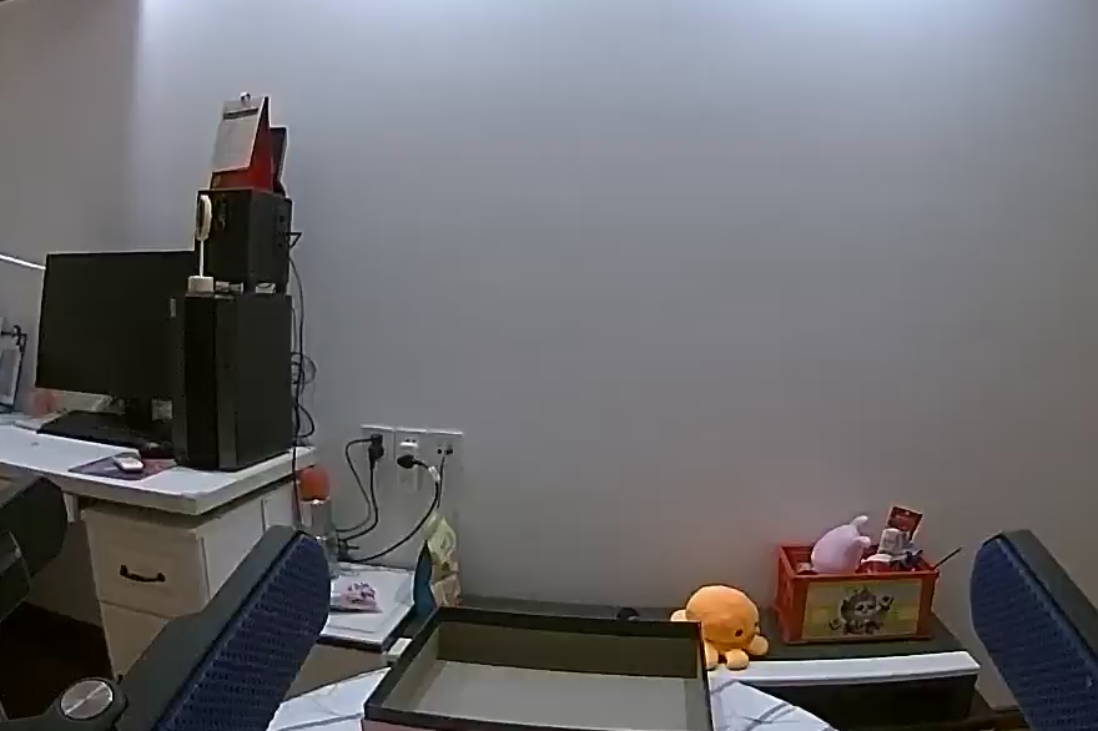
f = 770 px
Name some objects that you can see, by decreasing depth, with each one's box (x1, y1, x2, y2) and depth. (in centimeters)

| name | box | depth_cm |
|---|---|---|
| black computer monitor | [35, 251, 196, 420] | 156.3 |
| plush doll toy | [810, 515, 875, 575] | 154.7 |
| red storage box | [775, 544, 940, 644] | 149.6 |
| black computer tower | [203, 188, 292, 291] | 145.6 |
| black computer tower | [171, 292, 296, 470] | 142.2 |
| orange plush toy | [671, 585, 769, 670] | 141.4 |

